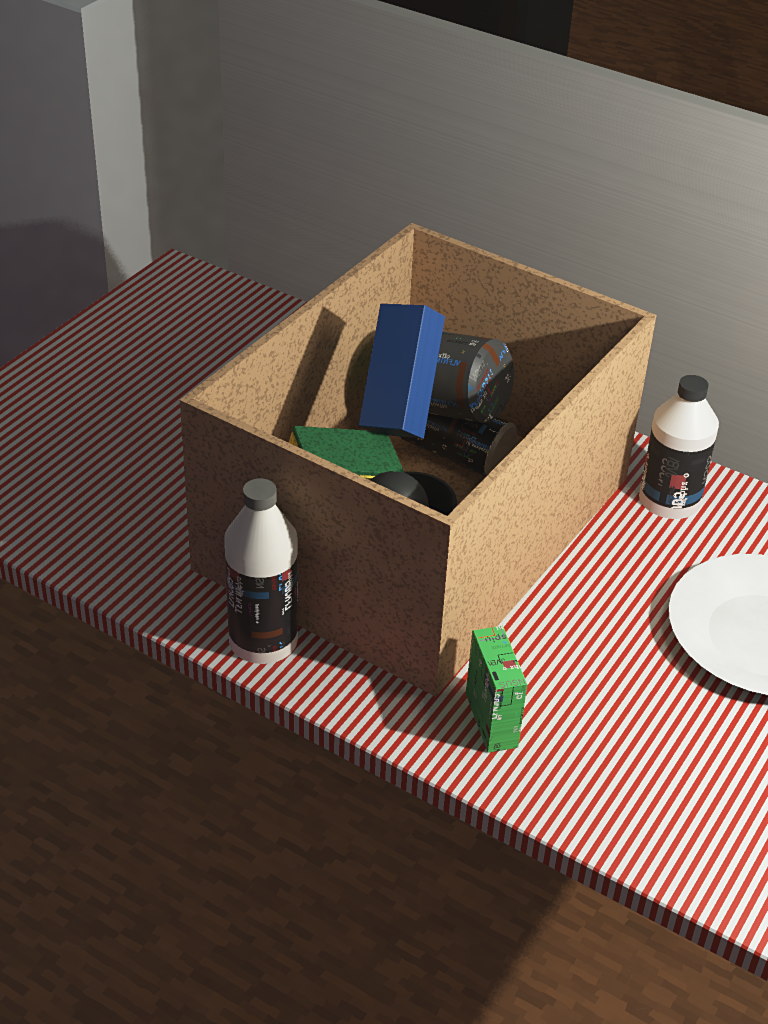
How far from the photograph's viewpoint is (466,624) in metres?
1.46

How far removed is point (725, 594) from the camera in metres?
1.58

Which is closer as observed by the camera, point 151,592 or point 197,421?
point 197,421

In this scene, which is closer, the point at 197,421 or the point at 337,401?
the point at 197,421

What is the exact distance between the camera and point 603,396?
154.1 centimetres

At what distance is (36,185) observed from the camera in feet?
7.49

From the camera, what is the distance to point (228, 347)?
1.89 metres

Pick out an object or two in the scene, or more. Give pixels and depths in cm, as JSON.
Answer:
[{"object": "bottle", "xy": [261, 578], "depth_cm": 142.0}]

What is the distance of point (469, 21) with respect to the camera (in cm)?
348.3

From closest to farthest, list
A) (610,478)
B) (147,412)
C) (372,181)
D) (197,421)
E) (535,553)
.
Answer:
(197,421), (535,553), (610,478), (147,412), (372,181)

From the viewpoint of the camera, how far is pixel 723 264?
1762mm

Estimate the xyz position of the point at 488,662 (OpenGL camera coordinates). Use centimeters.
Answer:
(9.4, -13.6, -138.8)

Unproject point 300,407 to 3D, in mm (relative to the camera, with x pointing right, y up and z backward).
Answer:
(-89, 111, -1634)

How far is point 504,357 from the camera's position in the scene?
1630 millimetres

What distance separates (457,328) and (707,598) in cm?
41.8

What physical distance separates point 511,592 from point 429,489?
132mm

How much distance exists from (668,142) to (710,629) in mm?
555

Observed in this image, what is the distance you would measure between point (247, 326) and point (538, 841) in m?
0.83
